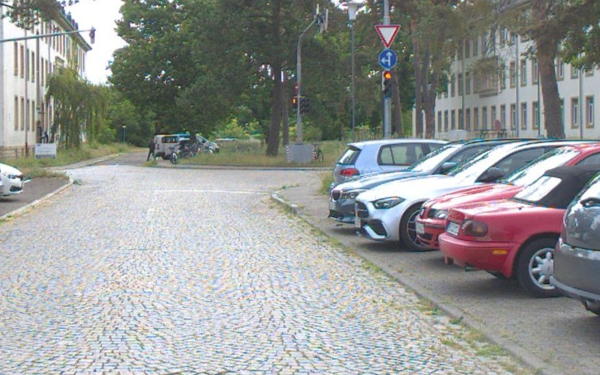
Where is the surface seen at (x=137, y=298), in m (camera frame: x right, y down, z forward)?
(-1.56, 1.01, 10.54)

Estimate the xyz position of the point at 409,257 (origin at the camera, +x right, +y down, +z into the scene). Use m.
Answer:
(1.44, 0.88, 14.81)

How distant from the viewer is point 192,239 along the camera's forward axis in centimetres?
1676

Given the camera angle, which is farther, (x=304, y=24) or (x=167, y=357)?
(x=304, y=24)

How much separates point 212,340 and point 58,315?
1689 millimetres

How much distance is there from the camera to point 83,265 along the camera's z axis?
43.5 ft

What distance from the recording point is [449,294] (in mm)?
11521

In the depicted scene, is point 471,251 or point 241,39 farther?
point 241,39

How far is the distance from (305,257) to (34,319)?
5989 millimetres

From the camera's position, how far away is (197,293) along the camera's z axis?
10834 millimetres

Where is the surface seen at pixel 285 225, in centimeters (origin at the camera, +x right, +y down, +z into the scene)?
(-28, 66, 2048)

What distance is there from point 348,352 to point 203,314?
1881mm

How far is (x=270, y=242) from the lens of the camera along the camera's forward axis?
16695 millimetres

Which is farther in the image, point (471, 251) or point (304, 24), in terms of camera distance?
point (304, 24)

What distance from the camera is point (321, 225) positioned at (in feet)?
66.0

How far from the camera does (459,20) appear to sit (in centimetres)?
3955

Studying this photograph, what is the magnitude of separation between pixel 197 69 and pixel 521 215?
211 feet

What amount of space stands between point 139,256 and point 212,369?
22.8 ft

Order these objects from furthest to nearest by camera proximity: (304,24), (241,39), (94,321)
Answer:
(241,39) → (304,24) → (94,321)

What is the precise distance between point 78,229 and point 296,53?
140ft

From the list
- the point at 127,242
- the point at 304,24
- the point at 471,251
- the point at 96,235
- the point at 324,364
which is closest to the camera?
the point at 324,364

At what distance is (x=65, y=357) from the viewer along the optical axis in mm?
7757

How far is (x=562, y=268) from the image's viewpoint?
955cm
